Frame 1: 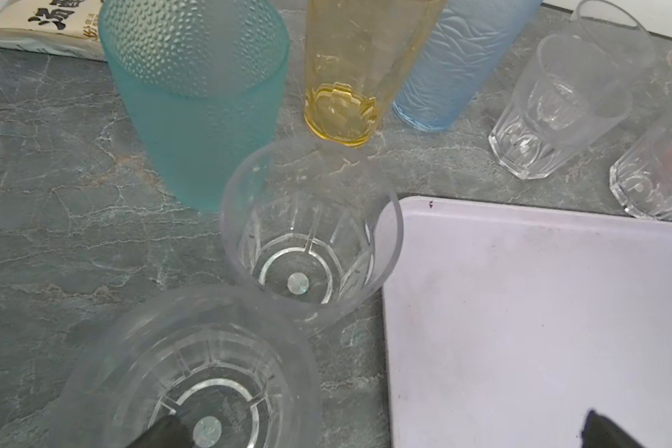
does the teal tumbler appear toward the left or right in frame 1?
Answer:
Left.
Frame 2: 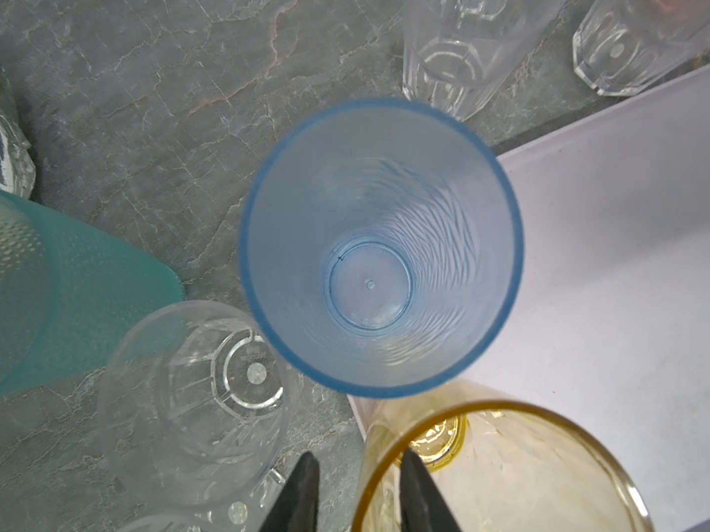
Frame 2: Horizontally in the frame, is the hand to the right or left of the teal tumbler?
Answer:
Right.
